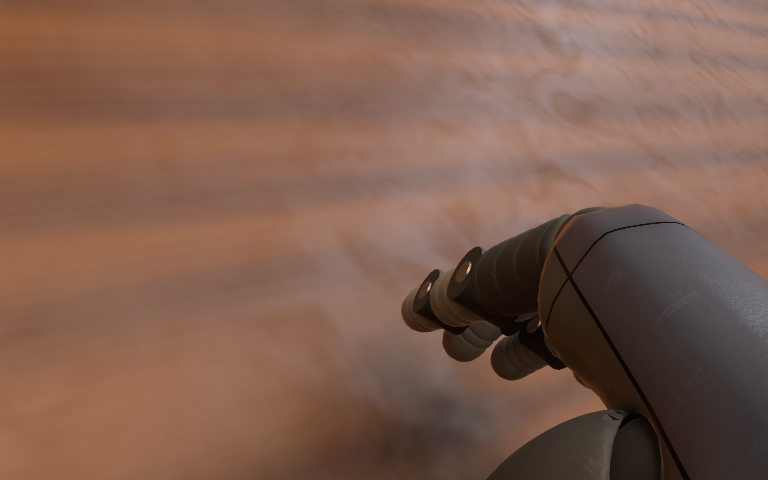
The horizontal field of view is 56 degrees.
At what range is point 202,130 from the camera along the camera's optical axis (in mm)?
264

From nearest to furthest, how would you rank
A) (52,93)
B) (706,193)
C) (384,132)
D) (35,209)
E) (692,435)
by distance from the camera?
1. (692,435)
2. (35,209)
3. (52,93)
4. (384,132)
5. (706,193)

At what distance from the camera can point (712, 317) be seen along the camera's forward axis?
96 millimetres

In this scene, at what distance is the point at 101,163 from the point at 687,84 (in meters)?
0.409

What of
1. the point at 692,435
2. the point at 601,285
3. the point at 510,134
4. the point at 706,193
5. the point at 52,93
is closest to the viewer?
the point at 692,435

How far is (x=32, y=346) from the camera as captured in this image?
0.631 ft

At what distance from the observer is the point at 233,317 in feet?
0.742

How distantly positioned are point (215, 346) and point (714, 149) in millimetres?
369

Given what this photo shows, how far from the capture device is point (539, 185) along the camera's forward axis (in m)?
0.346

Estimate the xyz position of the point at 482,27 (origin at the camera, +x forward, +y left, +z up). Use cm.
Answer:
(40.7, -5.6, 12.0)

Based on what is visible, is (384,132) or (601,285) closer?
(601,285)

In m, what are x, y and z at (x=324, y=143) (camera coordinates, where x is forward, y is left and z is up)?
(0.291, 0.024, 0.039)

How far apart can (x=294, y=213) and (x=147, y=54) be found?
0.273ft

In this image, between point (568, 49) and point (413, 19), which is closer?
point (413, 19)

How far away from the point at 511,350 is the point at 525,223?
113 mm

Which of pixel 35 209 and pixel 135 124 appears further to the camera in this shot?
pixel 135 124

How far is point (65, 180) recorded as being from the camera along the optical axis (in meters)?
0.225

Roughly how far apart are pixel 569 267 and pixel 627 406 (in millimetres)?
33

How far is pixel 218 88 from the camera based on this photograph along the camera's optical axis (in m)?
0.280

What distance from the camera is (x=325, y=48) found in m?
0.327

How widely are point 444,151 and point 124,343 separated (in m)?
0.172

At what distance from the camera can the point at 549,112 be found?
38.9cm

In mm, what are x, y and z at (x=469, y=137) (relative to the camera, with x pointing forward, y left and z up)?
(341, -40, 48)
